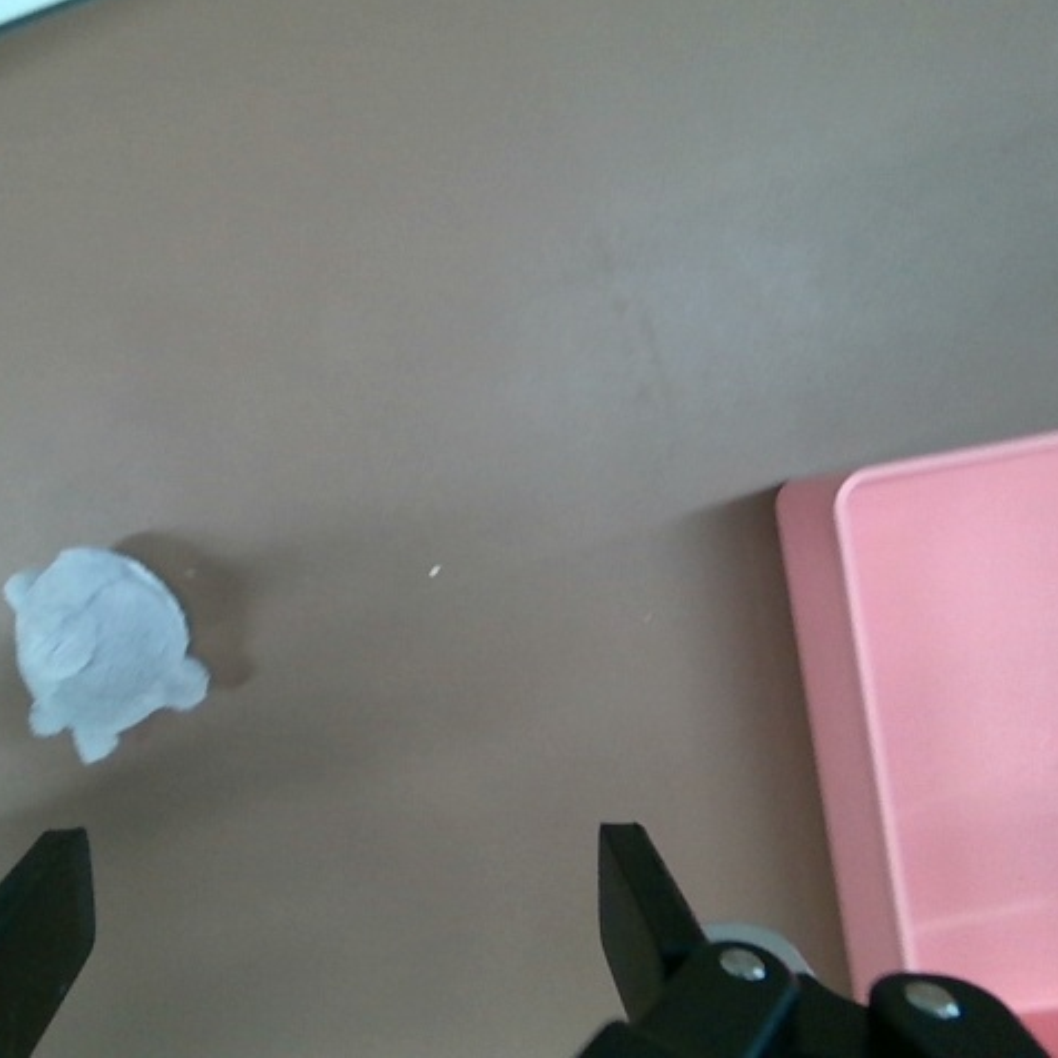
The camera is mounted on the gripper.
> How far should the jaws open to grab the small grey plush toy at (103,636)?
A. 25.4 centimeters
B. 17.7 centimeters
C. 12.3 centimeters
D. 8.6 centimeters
D.
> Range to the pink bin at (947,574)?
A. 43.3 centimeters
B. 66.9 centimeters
A.
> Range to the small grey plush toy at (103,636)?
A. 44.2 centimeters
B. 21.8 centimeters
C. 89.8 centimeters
A.
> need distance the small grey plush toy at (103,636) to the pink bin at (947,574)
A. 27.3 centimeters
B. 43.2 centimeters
B.
